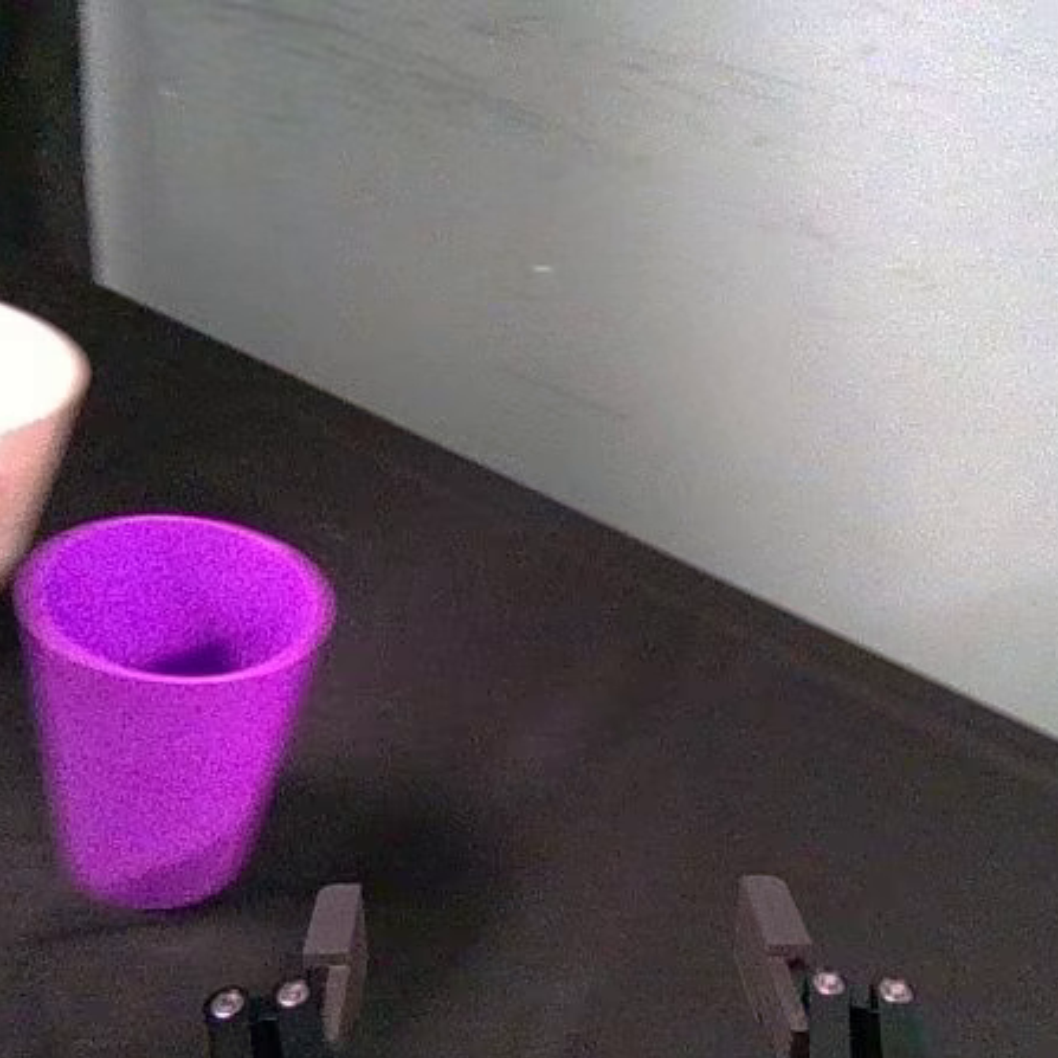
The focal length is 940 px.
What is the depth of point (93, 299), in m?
0.569
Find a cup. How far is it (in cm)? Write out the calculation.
Location: (173, 633)
Edge pixels: (160, 517), (222, 886)
Span in the image = √((222 - 160)² + (886 - 517)²) = 374 px
Actual span ≈ 9.9 cm
Distance from the camera = focal length · actual span / span in the image = 940 · 9.9 / 374 = 24.9 cm
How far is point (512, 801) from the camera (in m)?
0.314
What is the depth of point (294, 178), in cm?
84.3
